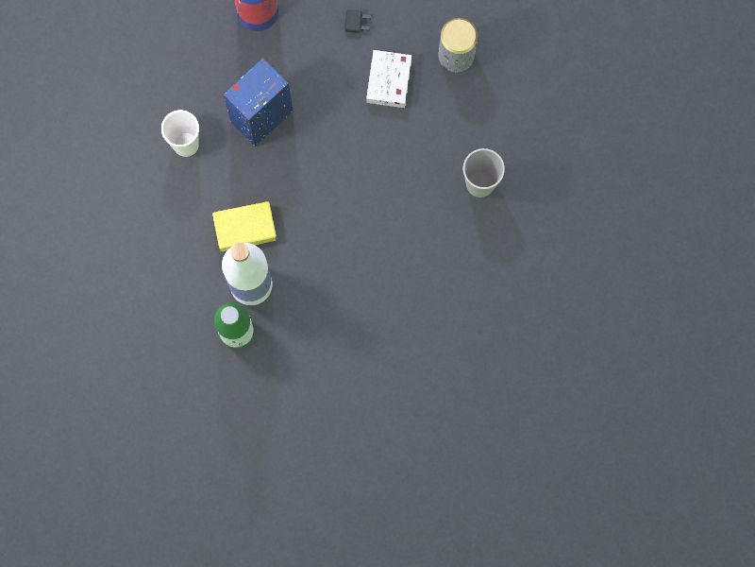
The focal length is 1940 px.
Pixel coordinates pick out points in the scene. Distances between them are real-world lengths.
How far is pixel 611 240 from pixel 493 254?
214mm

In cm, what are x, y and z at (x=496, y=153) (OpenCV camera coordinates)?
(21.0, -22.8, 339.9)

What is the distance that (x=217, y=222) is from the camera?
135.85 inches

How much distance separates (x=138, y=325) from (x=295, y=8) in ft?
2.14

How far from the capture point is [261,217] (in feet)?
11.33

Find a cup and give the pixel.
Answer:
(482, 171)

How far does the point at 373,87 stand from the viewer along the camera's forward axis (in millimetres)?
3506

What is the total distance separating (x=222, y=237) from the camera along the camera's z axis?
11.305 feet

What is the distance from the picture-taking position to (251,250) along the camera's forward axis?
3252 mm

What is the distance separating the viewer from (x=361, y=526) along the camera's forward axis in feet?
11.13

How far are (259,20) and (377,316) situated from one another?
57.5 cm

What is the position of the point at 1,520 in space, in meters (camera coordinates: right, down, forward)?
(-0.659, 0.414, 3.392)

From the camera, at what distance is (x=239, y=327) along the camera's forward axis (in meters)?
3.31

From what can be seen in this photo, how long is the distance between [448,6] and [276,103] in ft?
1.32

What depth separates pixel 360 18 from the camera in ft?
11.62
